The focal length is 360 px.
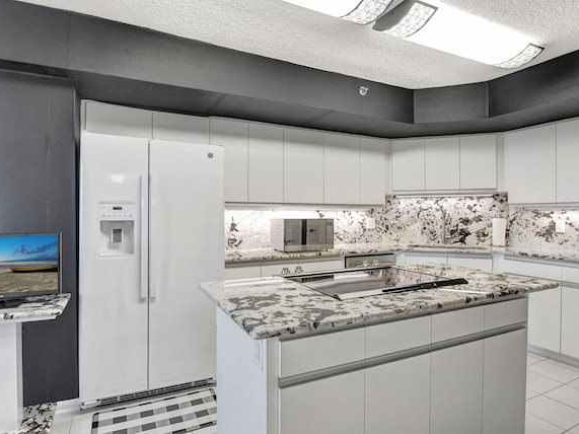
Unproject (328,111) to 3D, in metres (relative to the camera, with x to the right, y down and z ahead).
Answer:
(0.35, -0.96, 3.26)

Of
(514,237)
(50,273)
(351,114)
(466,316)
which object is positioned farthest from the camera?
(514,237)

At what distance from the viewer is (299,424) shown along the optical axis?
130 centimetres

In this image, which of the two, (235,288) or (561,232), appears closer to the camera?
(235,288)

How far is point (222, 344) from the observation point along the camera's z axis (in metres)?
1.76

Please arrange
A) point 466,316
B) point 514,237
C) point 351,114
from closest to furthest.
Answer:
point 466,316, point 351,114, point 514,237

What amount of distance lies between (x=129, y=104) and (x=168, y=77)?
23.9 inches

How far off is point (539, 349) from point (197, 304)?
10.0ft

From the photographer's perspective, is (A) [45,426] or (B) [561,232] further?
(B) [561,232]

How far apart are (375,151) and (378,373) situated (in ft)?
10.4

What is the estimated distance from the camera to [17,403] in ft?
6.86

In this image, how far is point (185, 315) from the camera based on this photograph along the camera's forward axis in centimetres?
265

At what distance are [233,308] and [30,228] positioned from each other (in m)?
1.76

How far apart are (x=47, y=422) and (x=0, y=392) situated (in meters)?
0.35

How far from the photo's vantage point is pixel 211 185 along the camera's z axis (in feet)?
9.05

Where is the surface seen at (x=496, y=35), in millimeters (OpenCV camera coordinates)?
(1389, -1215, 2401)

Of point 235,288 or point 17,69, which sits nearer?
point 235,288

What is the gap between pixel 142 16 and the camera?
231cm

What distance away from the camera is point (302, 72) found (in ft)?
10.1

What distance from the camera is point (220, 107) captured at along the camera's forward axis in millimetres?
3148

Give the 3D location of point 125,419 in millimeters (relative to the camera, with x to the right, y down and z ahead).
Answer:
(-1042, 1285, 2329)

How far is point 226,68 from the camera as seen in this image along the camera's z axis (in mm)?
2778

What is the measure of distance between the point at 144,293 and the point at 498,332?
2174 mm
